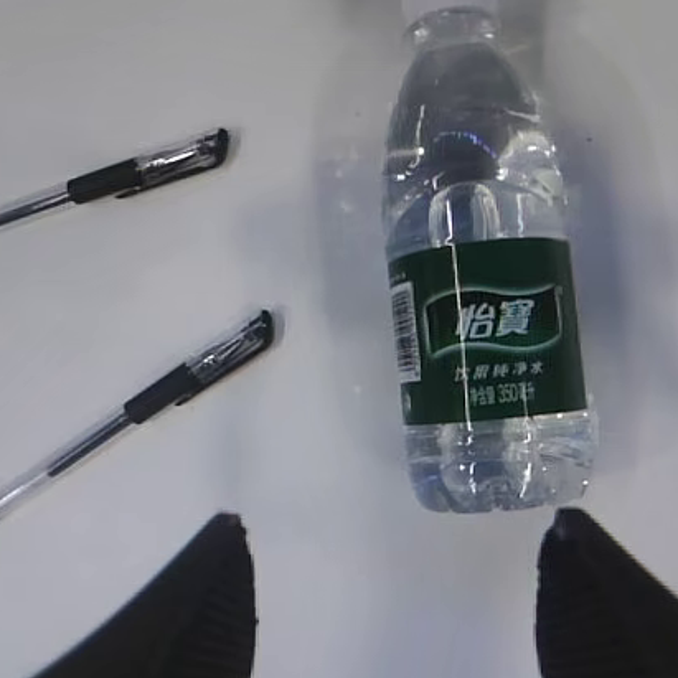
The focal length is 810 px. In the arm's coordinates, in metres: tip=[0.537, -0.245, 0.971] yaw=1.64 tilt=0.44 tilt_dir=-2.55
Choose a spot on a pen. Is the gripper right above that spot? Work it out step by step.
Pen: at (198, 155)
Going straight down, the gripper lands at: (474, 431)
Error right in the picture ≈ -0.113 m
Error up in the picture ≈ 0.097 m
Picture right, in the arm's axes = (cos(yaw), sin(yaw)) = (cos(1.64), sin(1.64)) = (-0.069, 0.998)
Picture up, in the arm's axes = (-sin(yaw), cos(yaw)) = (-0.998, -0.069)
Move = error right × picture right + error up × picture up = -0.113 × (-0.069, 0.998) + 0.097 × (-0.998, -0.069) = (-0.089, -0.119) m
Target = tip + move = (0.537, -0.245) + (-0.089, -0.119) = (0.448, -0.364) m
Length of the move = √((-0.089)² + (-0.119)²) = 0.149 m
Lined up (within 0.02 m)? 0.149 ≥ 0.02, so no
